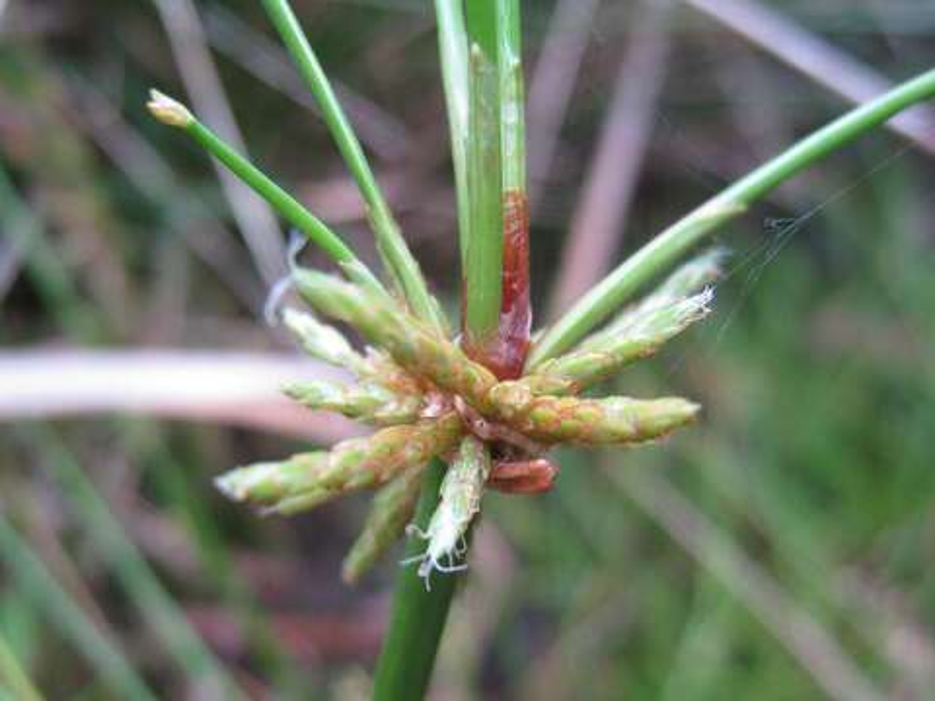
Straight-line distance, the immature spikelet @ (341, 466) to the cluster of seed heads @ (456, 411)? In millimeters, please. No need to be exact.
~9 mm
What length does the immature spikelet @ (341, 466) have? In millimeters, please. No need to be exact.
~12 mm
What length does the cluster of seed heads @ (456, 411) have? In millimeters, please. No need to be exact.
~27 mm
